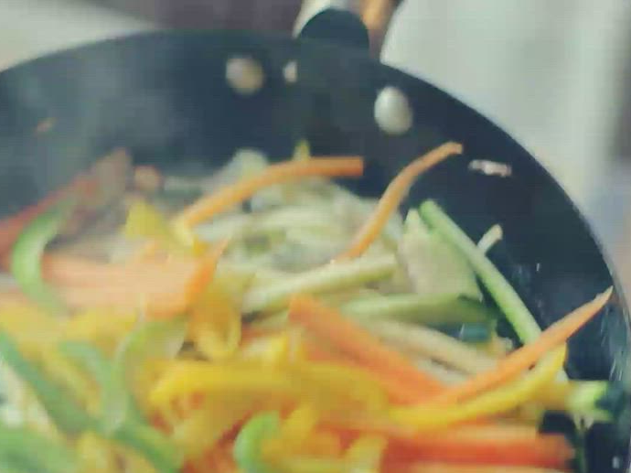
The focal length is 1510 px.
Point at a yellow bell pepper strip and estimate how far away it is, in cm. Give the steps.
Position in the image: (271, 384)
Edges: (161, 380), (380, 389)
Size in pixels = sqrt((380 - 161)**2 + (389 - 380)**2) = 219 px
Real size ~ 6.9 cm
Distance from the camera = focal length * real size / size in pixels = 1510 * 6.9 / 219 = 47.6 cm
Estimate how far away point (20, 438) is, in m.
0.476
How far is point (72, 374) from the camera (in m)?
0.487
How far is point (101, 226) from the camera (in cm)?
57.2
